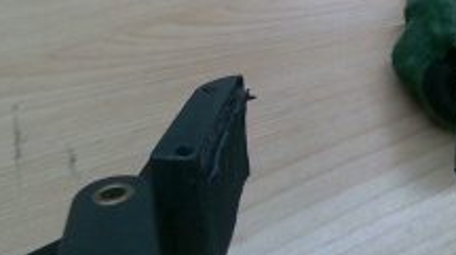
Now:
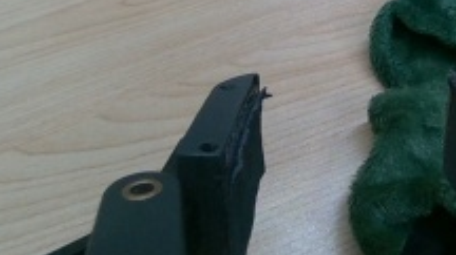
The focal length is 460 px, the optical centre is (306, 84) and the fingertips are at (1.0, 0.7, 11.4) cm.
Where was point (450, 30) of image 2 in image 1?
out of view
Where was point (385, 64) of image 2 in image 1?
out of view
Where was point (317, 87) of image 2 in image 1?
[368, 2]
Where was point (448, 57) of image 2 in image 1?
out of view
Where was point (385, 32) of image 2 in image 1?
out of view
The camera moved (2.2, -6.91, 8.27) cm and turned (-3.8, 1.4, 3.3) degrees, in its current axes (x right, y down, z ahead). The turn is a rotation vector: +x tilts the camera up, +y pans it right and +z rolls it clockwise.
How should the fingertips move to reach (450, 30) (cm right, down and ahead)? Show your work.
Same point in image 1: out of view, so can't triangulate
Depth: about 18.1 cm
Right of the camera = (x - centre x) * depth / focal length = (450 - 306) * 18.1 / 460 = 5.7 cm
Down from the camera = (y - centre y) * depth / focal length = (30 - 84) * 18.1 / 460 = -2.1 cm
Offset = (right, down, depth) - fingertips = (5.7, -2.1, 18.1) - (1.0, 0.7, 11.4) = (4.7, -2.8, 6.7) cm
Is that point where the fingertips would close? no
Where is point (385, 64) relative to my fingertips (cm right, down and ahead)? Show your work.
Same point in image 1: out of view, so can't triangulate
Depth: about 18.5 cm
Right of the camera = (x - centre x) * depth / focal length = (385 - 306) * 18.5 / 460 = 3.2 cm
Down from the camera = (y - centre y) * depth / focal length = (64 - 84) * 18.5 / 460 = -0.8 cm
Offset = (right, down, depth) - fingertips = (3.2, -0.8, 18.5) - (1.0, 0.7, 11.4) = (2.2, -1.5, 7.1) cm
Is that point where the fingertips would close? no
